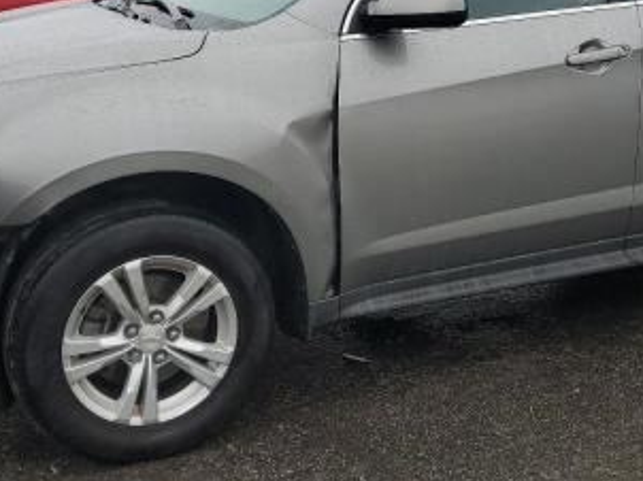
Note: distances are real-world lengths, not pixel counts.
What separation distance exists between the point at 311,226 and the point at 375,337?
106cm

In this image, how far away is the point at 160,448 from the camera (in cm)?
345

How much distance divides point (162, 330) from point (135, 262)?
241 mm

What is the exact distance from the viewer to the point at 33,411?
3.32 m

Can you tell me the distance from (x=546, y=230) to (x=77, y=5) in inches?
81.4

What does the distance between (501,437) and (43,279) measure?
1502mm

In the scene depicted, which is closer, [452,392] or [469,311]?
[452,392]

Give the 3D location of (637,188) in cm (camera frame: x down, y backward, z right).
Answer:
(-19, -398, 116)

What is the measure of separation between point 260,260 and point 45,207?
0.77 m

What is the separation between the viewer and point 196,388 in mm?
3494

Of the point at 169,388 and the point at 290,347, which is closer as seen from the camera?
the point at 169,388

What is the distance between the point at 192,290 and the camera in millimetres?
3376

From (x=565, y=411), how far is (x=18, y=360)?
5.81 ft

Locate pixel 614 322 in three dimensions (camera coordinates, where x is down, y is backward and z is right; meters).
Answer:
(0.34, -4.51, 1.21)

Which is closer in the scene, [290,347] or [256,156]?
[256,156]

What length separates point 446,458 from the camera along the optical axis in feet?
11.3

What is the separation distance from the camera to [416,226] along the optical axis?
3.65 m

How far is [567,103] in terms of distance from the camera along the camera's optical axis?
3756 millimetres

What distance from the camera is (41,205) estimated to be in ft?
10.3

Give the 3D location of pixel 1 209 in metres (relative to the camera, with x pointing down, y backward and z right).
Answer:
(-0.09, -3.11, -0.88)

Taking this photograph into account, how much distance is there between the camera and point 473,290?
380 centimetres
